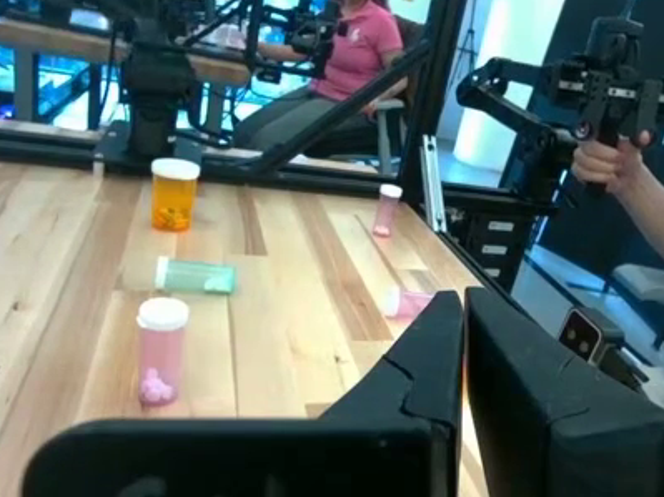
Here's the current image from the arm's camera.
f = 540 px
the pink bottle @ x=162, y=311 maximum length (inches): 2.6
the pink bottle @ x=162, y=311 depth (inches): 12.4
